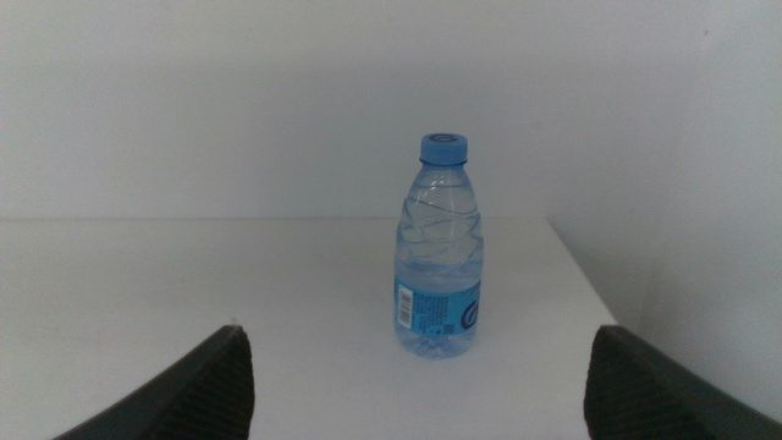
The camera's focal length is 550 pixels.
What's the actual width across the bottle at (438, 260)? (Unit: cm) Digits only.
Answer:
6.3
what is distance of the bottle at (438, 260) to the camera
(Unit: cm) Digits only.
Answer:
39.4
